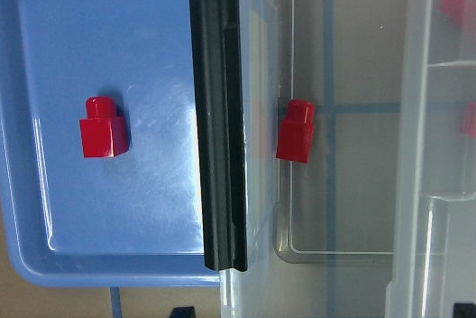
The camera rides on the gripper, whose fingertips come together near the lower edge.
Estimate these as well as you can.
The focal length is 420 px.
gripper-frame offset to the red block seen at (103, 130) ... Left by 0.189 meters, up by 0.061 meters, forward by 0.241 meters.
